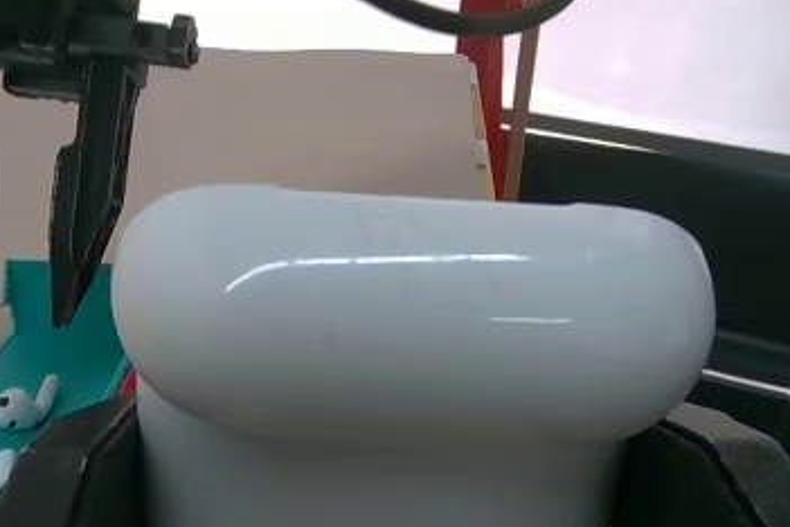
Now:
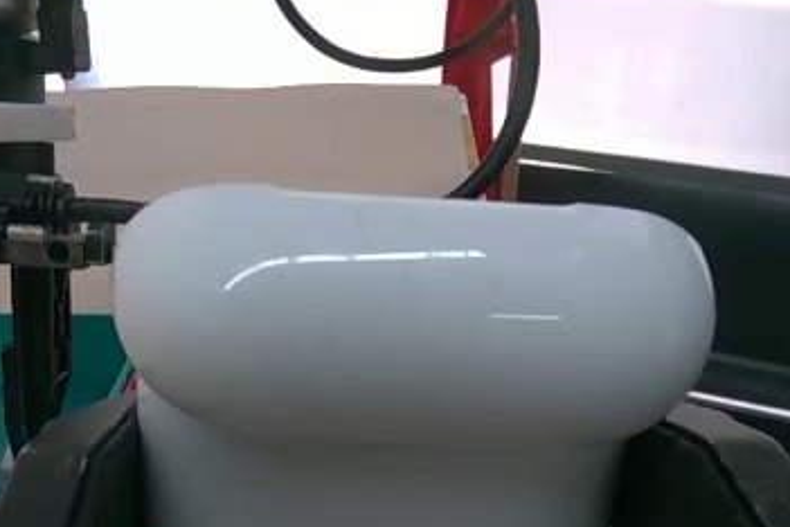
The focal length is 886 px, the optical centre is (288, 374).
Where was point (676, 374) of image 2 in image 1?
on the gripper
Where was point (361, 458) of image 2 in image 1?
moved
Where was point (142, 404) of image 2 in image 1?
on the gripper
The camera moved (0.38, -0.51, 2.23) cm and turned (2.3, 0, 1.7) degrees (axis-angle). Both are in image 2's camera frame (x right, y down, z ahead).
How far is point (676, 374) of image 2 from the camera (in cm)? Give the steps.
Same point in image 1: it moves with the camera, so can't triangulate
Estimated depth ≈ 7.6 cm
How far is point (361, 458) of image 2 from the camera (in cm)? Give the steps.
Same point in image 1: it moved, so can't triangulate
Estimated depth ≈ 8.6 cm
